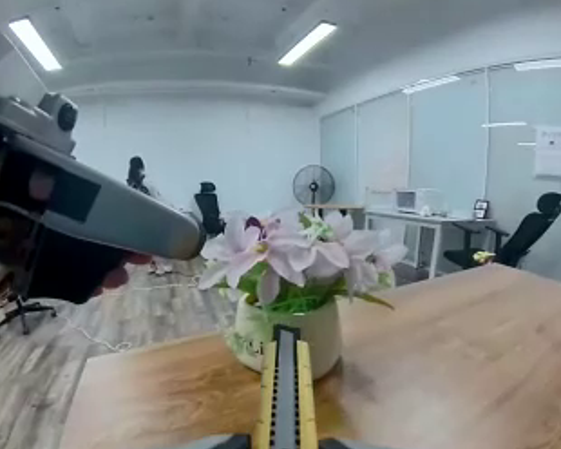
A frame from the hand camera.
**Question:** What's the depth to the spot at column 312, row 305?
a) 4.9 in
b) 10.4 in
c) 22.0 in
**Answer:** b

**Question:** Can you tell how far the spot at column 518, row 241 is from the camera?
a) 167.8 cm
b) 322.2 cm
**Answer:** a

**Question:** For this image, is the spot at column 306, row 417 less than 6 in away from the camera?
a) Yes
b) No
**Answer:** a

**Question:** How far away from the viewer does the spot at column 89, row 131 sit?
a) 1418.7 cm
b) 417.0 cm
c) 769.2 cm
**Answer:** b

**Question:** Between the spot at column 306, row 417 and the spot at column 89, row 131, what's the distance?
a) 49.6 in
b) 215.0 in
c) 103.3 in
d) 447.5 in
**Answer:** b

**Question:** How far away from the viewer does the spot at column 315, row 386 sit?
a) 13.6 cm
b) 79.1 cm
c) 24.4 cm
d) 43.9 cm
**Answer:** c

